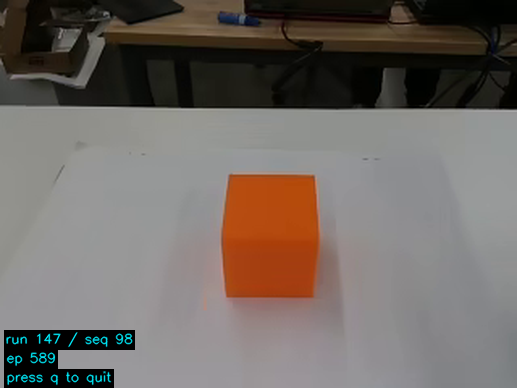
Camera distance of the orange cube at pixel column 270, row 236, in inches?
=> 9.8
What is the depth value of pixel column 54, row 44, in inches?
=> 57.8
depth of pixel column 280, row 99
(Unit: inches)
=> 93.9
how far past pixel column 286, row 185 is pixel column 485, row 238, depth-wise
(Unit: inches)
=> 10.2
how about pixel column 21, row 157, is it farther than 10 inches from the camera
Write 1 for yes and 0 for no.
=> 1
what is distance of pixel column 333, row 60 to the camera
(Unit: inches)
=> 47.1
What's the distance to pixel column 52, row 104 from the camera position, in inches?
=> 60.6
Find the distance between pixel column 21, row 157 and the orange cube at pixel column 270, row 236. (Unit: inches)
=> 19.9
